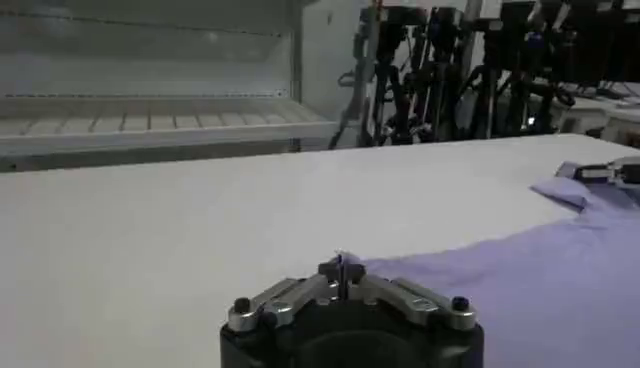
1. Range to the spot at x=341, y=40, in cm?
approx. 91.0cm
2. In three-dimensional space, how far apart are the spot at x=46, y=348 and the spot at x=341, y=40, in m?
approx. 0.906m
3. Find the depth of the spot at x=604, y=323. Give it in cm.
approx. 22.8cm
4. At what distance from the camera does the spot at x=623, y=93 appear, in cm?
approx. 192.8cm
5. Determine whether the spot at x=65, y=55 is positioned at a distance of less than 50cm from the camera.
no
